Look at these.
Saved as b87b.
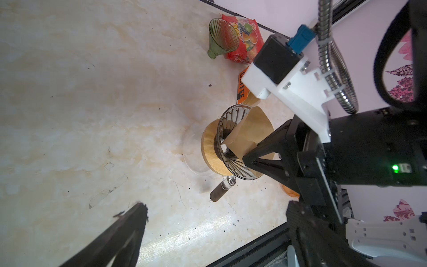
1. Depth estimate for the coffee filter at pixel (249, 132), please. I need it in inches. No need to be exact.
Approx. 8 in
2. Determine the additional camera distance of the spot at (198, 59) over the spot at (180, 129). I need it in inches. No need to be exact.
Approx. 3 in
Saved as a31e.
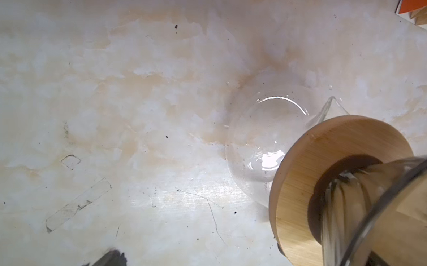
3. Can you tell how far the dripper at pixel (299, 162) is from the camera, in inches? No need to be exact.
Approx. 5 in
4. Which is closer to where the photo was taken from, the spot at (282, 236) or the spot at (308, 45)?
The spot at (282, 236)
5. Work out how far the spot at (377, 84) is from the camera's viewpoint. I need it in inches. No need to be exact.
Approx. 10 in
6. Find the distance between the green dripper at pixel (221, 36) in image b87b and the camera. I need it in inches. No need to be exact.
Approx. 18 in
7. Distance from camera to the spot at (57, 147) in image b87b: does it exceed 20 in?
No
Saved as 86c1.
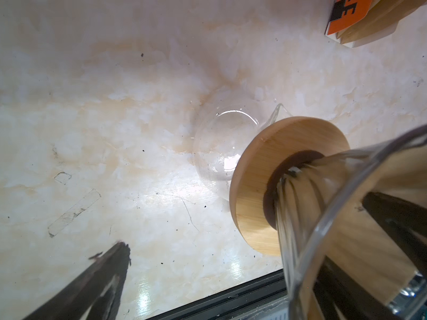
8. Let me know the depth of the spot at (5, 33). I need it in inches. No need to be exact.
Approx. 6 in
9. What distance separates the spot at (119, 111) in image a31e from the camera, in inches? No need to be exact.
Approx. 9 in
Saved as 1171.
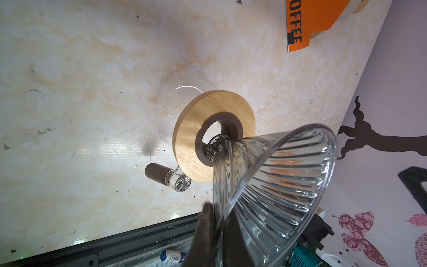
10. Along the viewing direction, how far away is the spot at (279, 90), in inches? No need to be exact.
Approx. 14 in
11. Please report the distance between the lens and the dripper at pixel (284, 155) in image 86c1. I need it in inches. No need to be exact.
Approx. 5 in
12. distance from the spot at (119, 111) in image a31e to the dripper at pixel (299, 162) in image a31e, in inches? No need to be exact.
Approx. 7 in
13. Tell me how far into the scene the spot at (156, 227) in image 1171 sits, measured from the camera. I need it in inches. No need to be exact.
Approx. 12 in
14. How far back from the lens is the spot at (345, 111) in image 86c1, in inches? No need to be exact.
Approx. 11 in
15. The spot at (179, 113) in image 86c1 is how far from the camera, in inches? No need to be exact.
Approx. 8 in
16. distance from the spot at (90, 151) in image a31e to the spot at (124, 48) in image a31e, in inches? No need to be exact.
Approx. 4 in
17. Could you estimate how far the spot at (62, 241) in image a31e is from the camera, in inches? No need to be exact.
Approx. 10 in
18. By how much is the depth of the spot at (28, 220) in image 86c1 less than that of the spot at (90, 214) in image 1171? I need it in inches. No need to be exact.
2 in
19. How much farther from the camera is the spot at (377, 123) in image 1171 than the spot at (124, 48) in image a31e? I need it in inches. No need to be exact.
13 in
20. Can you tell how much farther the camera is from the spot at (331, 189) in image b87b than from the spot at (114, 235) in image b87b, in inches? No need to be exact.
Approx. 2 in
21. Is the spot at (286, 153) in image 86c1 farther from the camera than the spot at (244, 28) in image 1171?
No
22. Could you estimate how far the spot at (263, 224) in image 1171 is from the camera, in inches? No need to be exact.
Approx. 5 in
